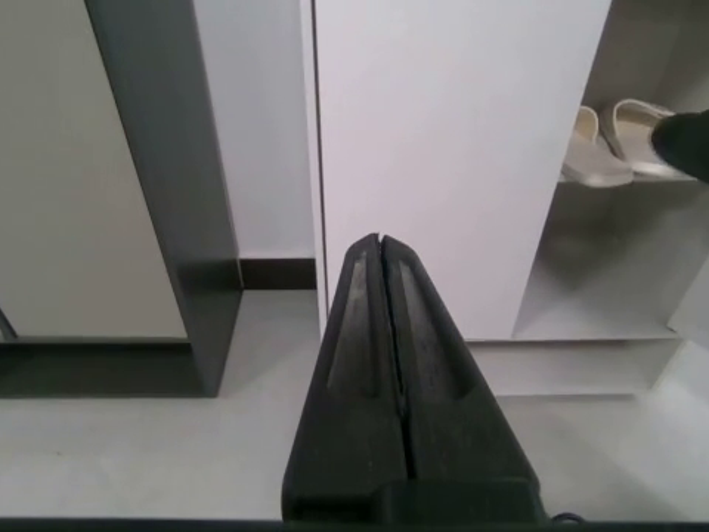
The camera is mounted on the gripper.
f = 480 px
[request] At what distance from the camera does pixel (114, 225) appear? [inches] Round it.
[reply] 20in
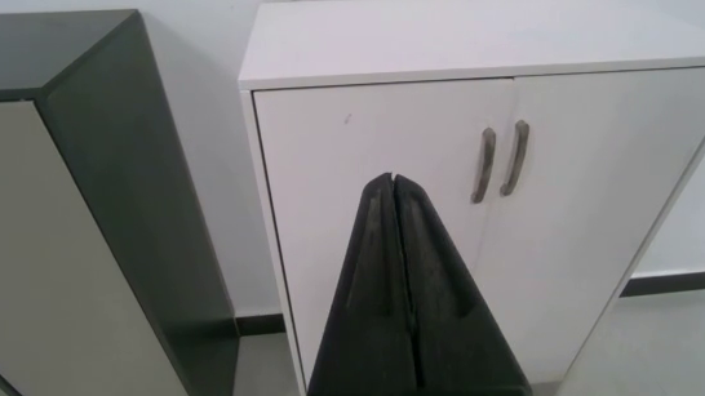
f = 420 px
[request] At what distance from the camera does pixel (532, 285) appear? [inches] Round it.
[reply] 22in
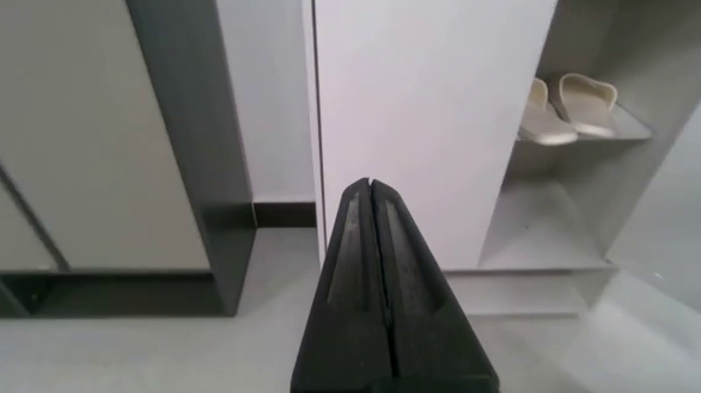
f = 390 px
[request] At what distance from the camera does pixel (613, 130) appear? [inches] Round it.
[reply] 21in
